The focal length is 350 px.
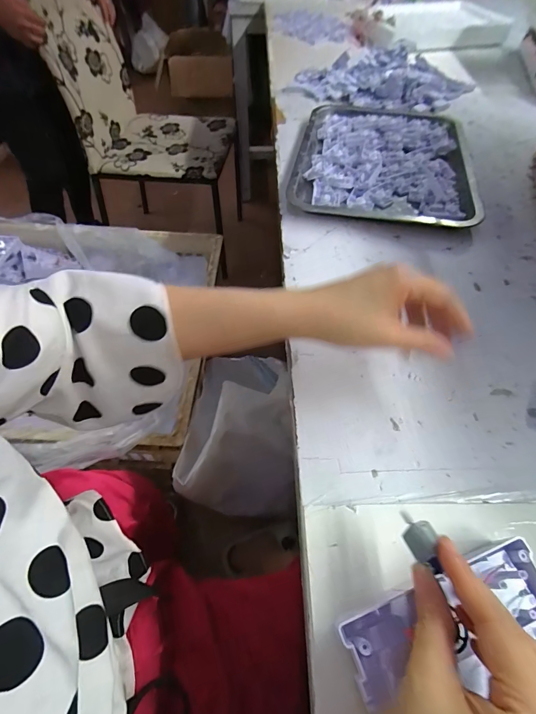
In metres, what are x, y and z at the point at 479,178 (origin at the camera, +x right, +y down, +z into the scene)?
(0.328, -0.276, 0.561)

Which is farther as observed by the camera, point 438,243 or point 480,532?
point 438,243

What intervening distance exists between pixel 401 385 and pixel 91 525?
1.197ft

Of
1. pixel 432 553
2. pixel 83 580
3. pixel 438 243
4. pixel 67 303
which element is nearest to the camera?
pixel 432 553

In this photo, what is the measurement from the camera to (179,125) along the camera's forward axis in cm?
135.0

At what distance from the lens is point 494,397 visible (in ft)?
1.093

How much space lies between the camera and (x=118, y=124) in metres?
1.236

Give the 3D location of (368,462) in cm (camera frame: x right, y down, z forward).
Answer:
(8.3, 8.8, 29.3)

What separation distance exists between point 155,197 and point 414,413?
5.839 ft

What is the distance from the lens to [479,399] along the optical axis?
33.1 centimetres

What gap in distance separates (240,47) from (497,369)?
1694 mm

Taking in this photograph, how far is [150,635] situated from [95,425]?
21.2 cm

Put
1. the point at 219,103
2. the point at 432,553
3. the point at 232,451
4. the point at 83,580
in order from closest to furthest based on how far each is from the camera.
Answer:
the point at 432,553 < the point at 83,580 < the point at 232,451 < the point at 219,103

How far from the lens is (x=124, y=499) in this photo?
1.628ft

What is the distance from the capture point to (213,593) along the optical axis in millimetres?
431

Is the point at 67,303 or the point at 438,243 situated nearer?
the point at 67,303

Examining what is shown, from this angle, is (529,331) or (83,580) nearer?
(83,580)

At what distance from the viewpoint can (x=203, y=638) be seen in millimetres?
390

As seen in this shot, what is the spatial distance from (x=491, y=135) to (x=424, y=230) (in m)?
0.365

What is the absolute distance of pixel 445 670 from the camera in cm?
16.0

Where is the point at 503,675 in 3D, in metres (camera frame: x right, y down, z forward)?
(0.100, 0.136, 0.149)

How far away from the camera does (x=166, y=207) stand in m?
1.770

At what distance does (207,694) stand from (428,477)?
1.037 feet
